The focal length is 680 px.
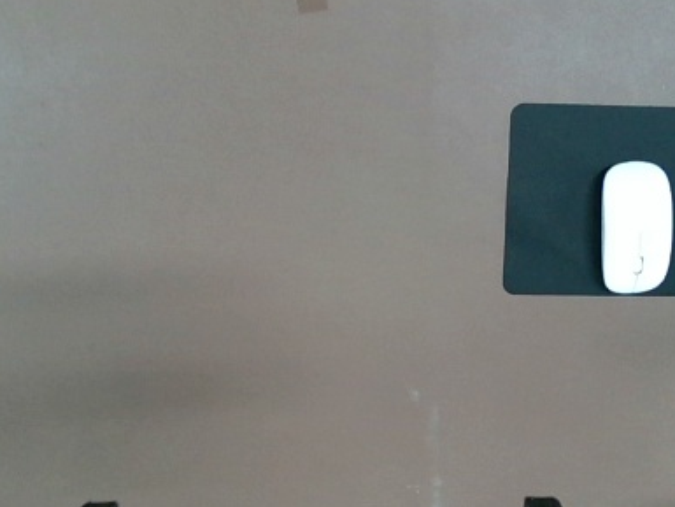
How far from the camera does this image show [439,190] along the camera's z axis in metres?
0.57

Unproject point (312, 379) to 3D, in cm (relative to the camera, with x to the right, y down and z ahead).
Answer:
(-2.1, 11.1, 60.0)

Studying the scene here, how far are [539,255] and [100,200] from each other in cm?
37.4

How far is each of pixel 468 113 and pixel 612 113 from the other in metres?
0.12

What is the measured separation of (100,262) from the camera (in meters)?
0.58

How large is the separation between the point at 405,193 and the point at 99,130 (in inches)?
10.17

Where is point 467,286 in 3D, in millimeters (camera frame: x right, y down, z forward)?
(113, 29, 585)

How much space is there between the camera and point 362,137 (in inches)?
22.20

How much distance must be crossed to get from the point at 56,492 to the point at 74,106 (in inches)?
13.50

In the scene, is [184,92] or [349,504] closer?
[184,92]

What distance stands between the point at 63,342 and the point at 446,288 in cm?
33.4

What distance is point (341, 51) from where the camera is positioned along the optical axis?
0.55m

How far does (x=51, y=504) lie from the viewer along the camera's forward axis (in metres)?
0.62

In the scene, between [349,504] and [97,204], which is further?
[349,504]

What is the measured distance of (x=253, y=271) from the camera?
1.916 ft

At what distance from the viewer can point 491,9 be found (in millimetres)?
545

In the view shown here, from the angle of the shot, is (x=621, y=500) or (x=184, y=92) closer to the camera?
(x=184, y=92)

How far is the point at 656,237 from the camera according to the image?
55.7 cm

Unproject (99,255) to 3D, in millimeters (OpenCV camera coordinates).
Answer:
(-201, 1, 584)

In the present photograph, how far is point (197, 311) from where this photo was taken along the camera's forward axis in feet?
1.94

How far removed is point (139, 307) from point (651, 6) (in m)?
0.50
